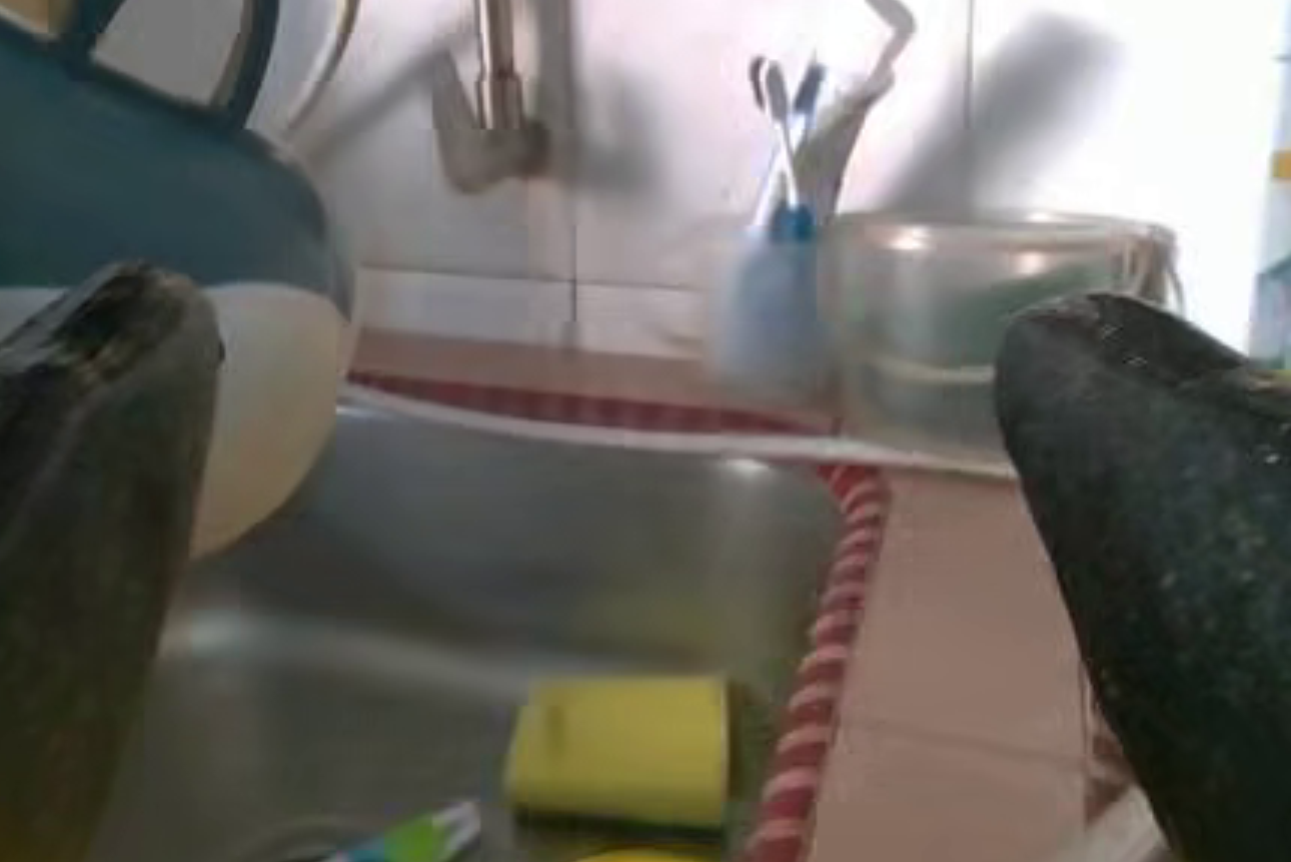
how long is the thing, the yellow sponge
No need to be exact.
94 millimeters.
Tell me the width of the yellow sponge in the real world. No need to be exact.
62 millimeters.
What's the depth of the yellow sponge in this frame? No need to be exact.
515 millimeters.
